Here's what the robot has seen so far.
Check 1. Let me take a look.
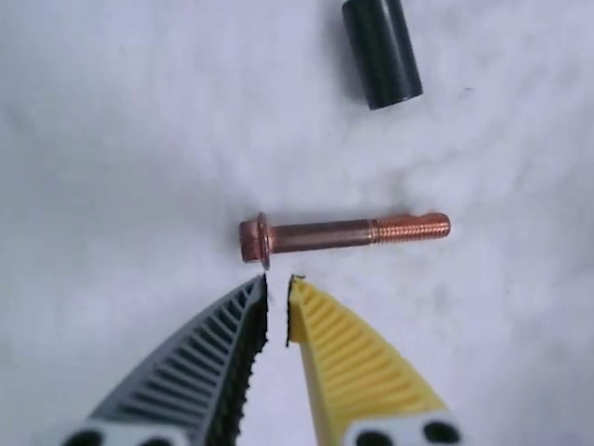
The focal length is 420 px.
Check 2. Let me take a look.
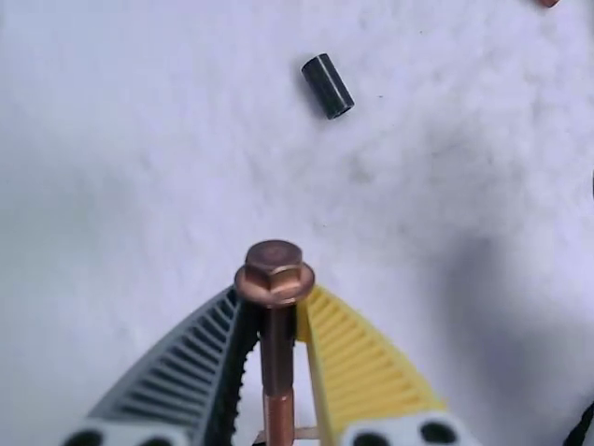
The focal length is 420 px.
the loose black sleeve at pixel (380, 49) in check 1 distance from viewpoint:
0.134 meters.
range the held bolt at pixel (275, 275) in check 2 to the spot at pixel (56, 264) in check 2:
0.219 meters.
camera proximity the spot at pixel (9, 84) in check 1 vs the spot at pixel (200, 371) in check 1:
The spot at pixel (200, 371) in check 1.
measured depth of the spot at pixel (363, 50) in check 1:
0.136 meters.
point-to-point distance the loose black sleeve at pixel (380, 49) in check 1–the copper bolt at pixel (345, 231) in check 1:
0.062 meters.
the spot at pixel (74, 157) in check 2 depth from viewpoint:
0.267 meters.
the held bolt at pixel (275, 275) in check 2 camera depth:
0.112 meters.
